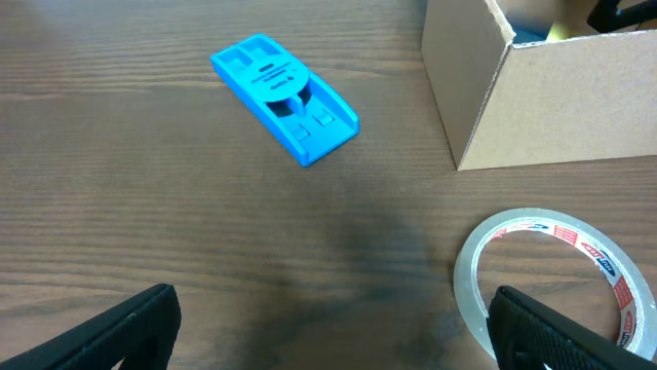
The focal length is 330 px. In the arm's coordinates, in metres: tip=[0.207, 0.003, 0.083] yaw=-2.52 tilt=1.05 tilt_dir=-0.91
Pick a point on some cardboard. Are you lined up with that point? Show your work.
Cardboard: at (546, 103)
Going straight down, the gripper lands at: (341, 350)
Error right in the image ≈ 0.114 m
Error up in the image ≈ 0.111 m
Image right, in the arm's axes = (cos(yaw), sin(yaw)) = (cos(-2.52), sin(-2.52)) = (-0.813, -0.582)
Image up, in the arm's axes = (-sin(yaw), cos(yaw)) = (0.582, -0.813)
Move = error right × image right + error up × image up = 0.114 × (-0.813, -0.582) + 0.111 × (0.582, -0.813) = (-0.028, -0.157) m
New position = tip + move = (0.207, 0.003) + (-0.028, -0.157) = (0.179, -0.154) m
Length of the move = √((-0.028)² + (-0.157)²) = 0.159 m
Lined up (within 0.02 m)? 0.159 ≥ 0.02, so no
